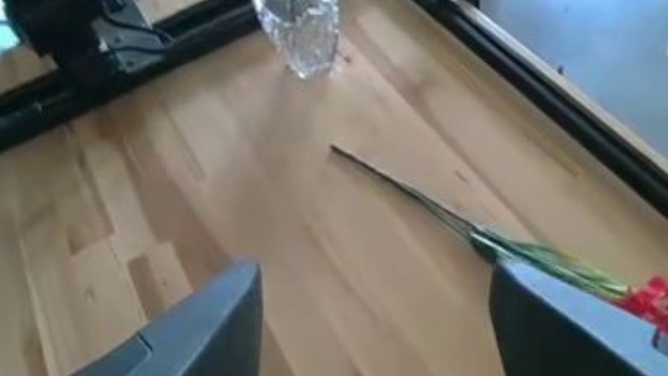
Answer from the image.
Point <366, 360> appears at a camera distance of 44.2 centimetres.
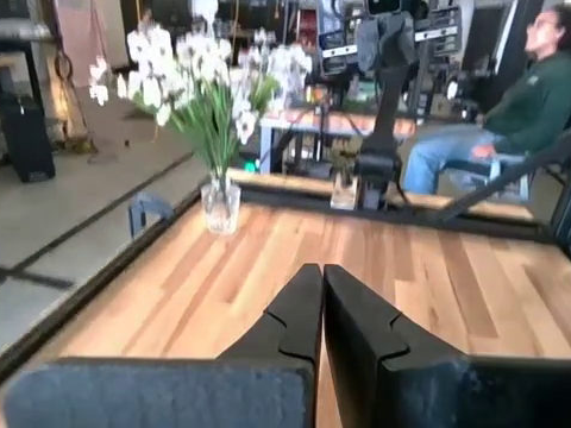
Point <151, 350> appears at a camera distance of 45.8 centimetres.
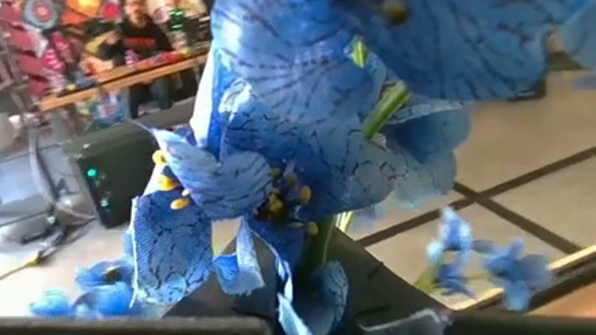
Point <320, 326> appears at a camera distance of 7.6 centimetres.
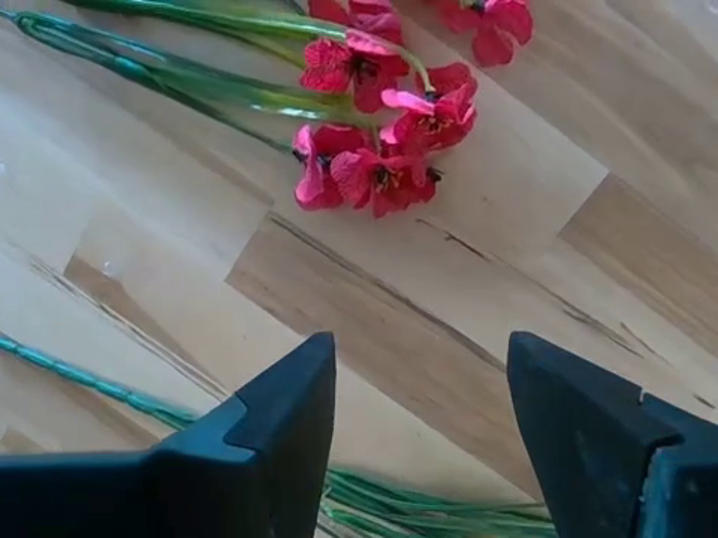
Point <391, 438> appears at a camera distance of 22.3 centimetres.
